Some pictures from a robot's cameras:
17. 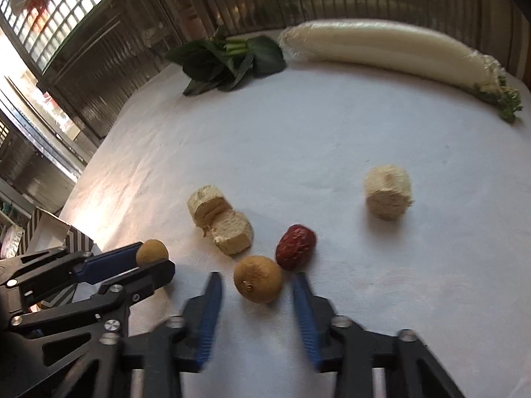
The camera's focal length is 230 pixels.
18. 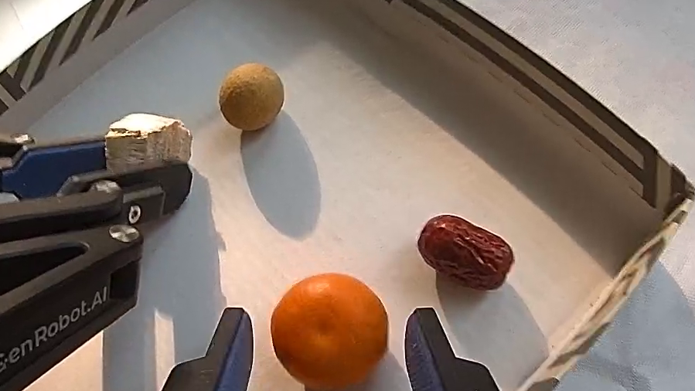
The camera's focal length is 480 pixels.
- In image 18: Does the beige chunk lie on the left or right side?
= left
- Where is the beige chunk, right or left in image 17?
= right
